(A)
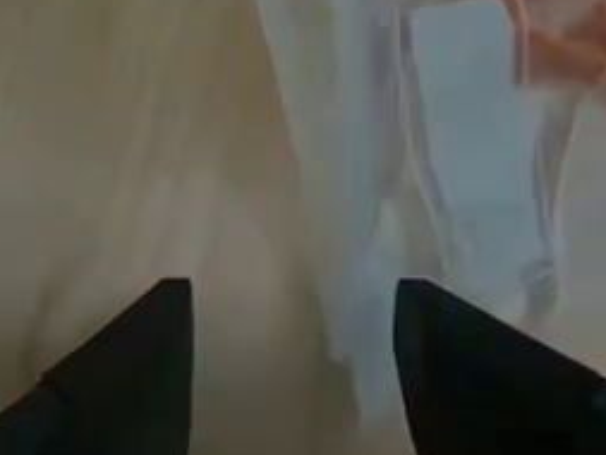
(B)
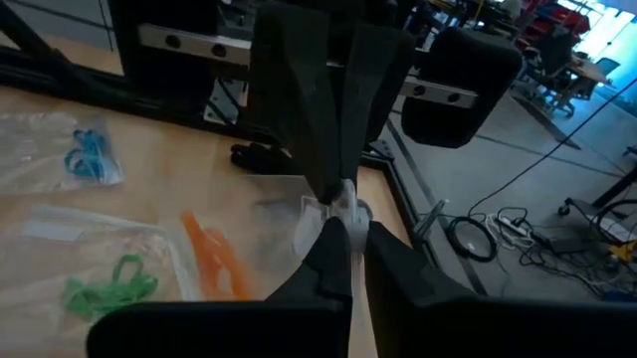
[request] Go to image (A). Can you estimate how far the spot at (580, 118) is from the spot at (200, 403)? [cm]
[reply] 9.1cm
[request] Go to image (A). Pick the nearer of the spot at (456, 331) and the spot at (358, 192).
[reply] The spot at (456, 331)
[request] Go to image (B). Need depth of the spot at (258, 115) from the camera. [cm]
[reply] 15.7cm
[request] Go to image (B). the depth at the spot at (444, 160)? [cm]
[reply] 241.6cm
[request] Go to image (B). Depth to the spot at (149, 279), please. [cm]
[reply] 30.4cm
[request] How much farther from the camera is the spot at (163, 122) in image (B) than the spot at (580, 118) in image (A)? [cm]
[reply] 33.9cm
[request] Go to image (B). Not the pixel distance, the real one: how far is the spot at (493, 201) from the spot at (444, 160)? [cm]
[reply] 44.5cm
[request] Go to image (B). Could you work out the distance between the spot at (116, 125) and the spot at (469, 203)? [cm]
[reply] 204.0cm
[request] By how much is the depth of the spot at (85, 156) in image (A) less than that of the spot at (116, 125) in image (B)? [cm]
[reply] 33.7cm
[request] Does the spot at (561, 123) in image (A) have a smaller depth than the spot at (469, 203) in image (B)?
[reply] Yes
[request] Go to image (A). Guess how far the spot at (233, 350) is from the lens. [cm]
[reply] 11.6cm
